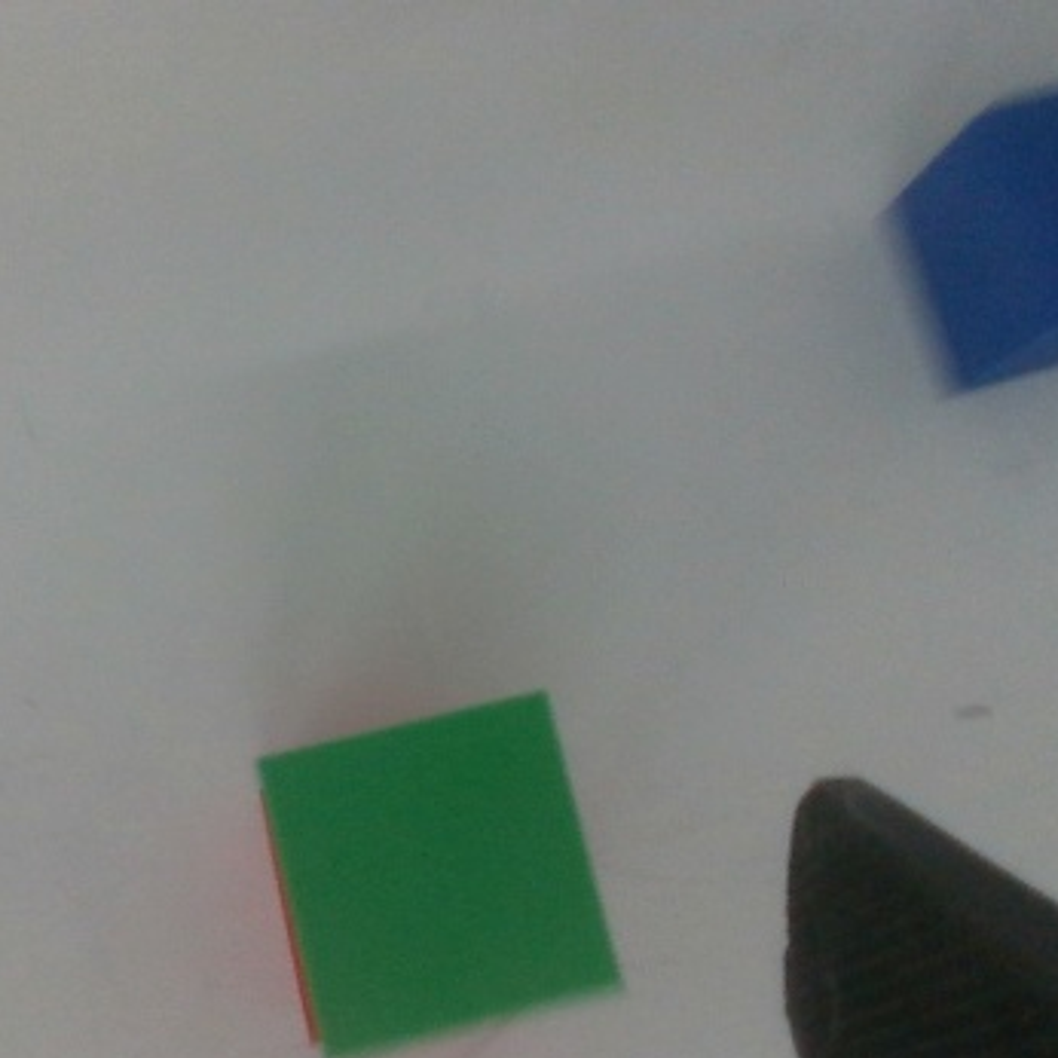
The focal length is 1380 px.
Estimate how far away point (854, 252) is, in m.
0.341
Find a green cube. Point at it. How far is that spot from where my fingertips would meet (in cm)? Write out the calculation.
Where the fingertips would meet: at (381, 911), depth ≈ 11.9 cm
Green cube: at (435, 873), depth ≈ 20.6 cm
Forward = object depth - fingertip depth = 20.6 - 11.9 = 8.7 cm
Right of the fingertips ≈ 1.1 cm
Down from the fingertips ≈ 1.7 cm
Straight-line distance = sqrt(forward^2 + right^2 + down^2) = sqrt(8.7^2 + 1.1^2 + 1.7^2) = 8.9 cm
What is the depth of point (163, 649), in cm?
31.3
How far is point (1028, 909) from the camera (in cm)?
9.3
